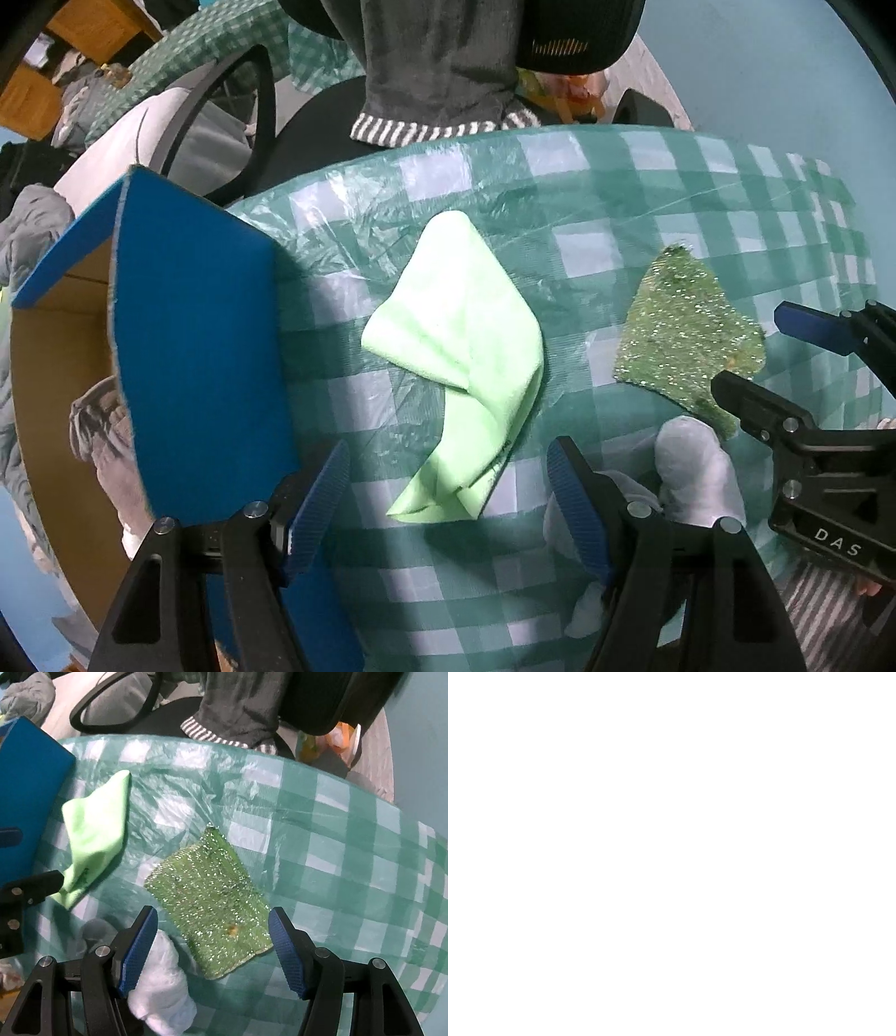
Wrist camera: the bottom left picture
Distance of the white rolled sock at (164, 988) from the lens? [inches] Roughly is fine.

approx. 5 in

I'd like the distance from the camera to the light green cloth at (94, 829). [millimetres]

approx. 165 mm

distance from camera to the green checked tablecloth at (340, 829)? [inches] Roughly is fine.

approx. 7 in

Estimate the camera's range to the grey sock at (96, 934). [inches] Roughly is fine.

approx. 5 in

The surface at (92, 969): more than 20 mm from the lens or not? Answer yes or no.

yes

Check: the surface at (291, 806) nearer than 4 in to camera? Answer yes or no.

no

